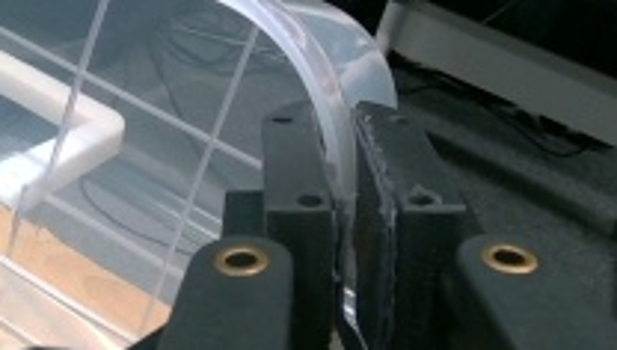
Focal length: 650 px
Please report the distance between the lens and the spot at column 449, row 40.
Close to 1.50 m.
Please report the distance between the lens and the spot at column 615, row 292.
Close to 1.50 m.
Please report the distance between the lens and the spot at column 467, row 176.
Close to 1.68 m.
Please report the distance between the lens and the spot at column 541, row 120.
Close to 1.93 m.
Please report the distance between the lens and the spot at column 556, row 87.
Close to 1.48 m.
